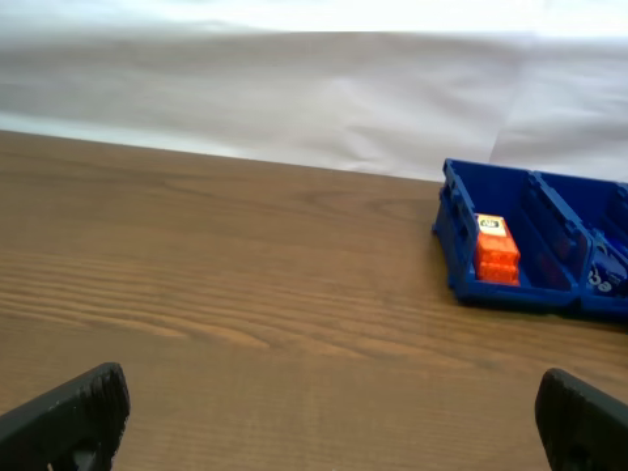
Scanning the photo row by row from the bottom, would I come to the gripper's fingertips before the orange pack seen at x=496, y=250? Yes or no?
Yes
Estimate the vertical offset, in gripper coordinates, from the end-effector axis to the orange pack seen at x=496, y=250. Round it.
11 centimeters down
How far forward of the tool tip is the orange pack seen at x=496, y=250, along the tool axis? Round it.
29 centimeters
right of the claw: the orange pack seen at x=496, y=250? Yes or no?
Yes
